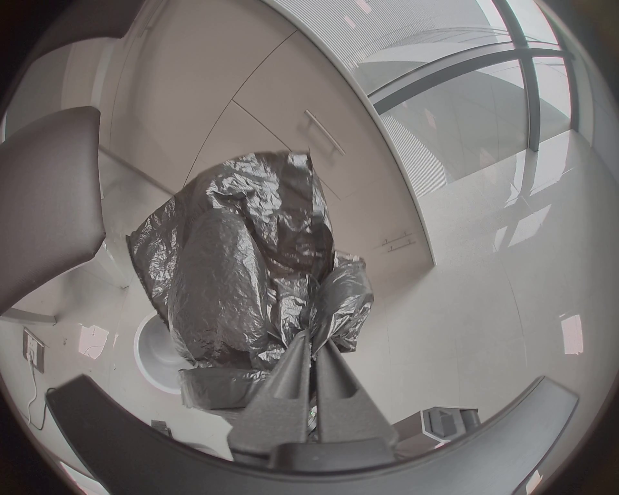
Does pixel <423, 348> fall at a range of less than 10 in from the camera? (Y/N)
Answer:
N
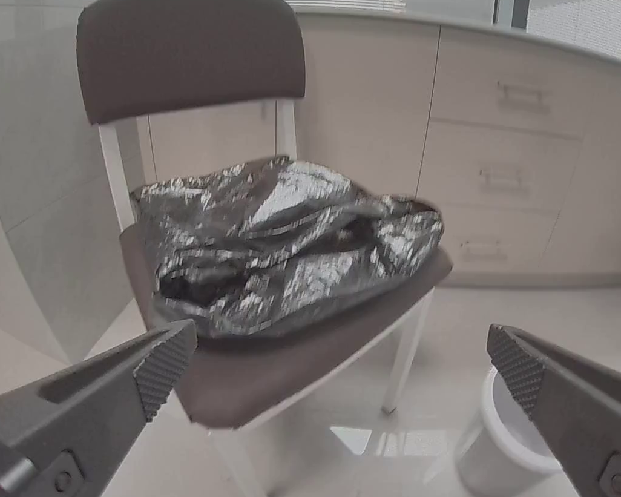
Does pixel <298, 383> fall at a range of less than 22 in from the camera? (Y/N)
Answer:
Y
